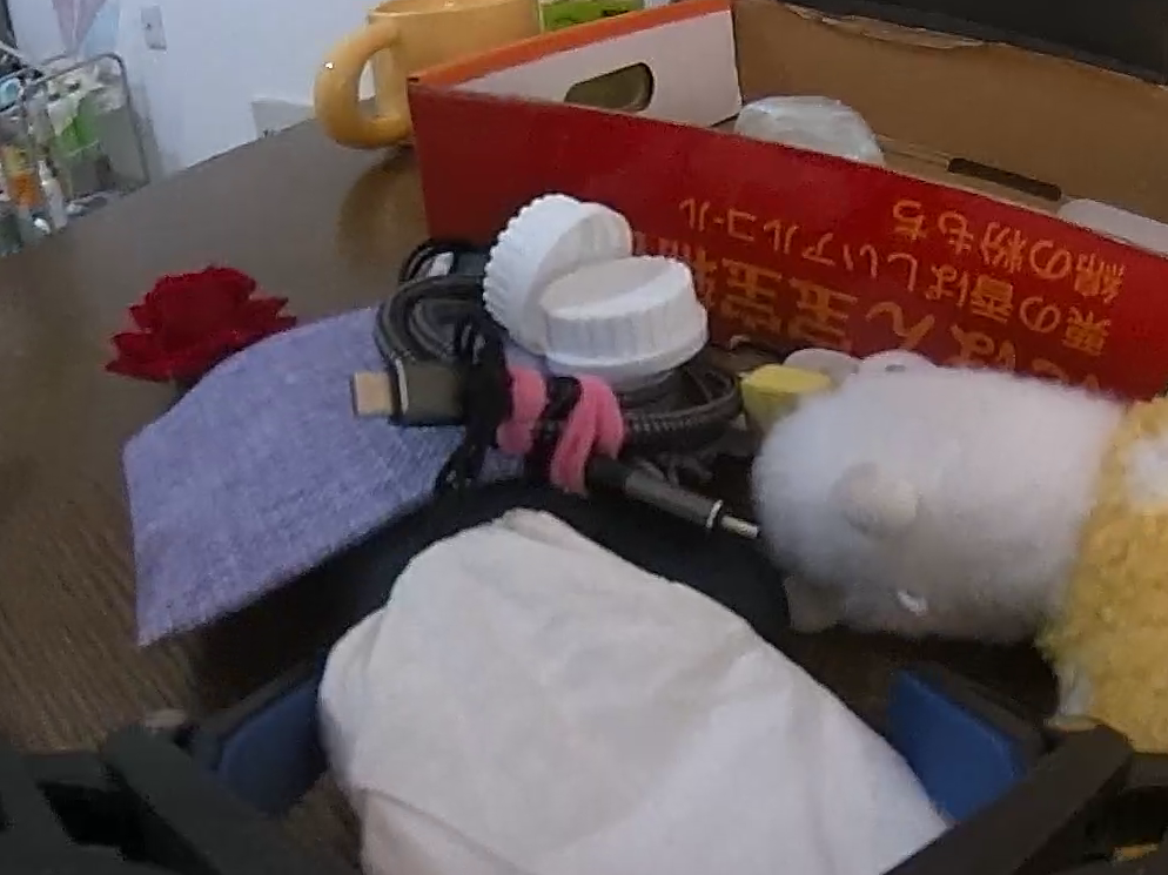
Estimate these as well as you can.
Operator: Quick one: is the white bottle cap at pixel 625,323 under 7 cm wide?
Robot: Yes.
Operator: Estimate, in the real 3D scene, the distance from the white cloth at pixel 546,721 to the purple cloth at pixel 260,477. Use centimeters.
Robot: Roughly 10.6 cm.
Operator: How far are the white bottle cap at pixel 625,323 and the rose at pixel 201,318 from each other in centimeters?
Robot: Roughly 13.7 cm.
Operator: Quick one: the white cloth at pixel 546,721 or the white bottle cap at pixel 625,323, which is farther out from the camera?
Robot: The white bottle cap.
Operator: Which is nearest the camera out of the rose at pixel 201,318 and the purple cloth at pixel 260,477?
Robot: The purple cloth.
